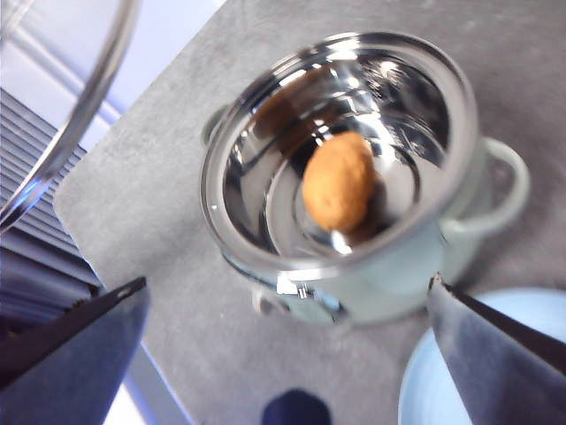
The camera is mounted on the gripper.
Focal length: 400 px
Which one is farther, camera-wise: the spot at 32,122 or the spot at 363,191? That's the spot at 32,122.
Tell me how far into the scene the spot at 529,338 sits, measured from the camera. 9cm.
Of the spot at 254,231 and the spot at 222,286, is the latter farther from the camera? yes
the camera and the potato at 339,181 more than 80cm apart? no
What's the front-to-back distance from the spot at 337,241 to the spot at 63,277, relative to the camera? Looks like 110cm.
